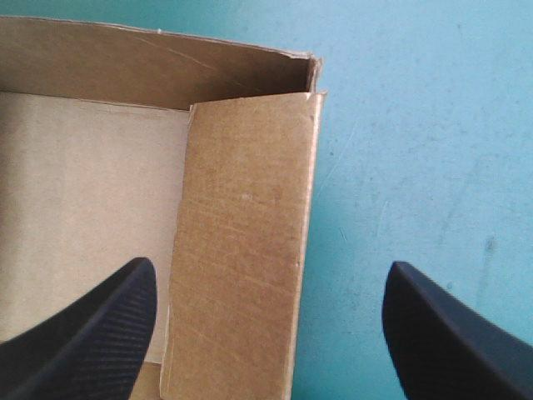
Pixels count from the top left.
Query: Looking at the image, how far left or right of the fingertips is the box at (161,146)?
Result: 0.074m to the left.
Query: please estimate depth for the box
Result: 0.288m.
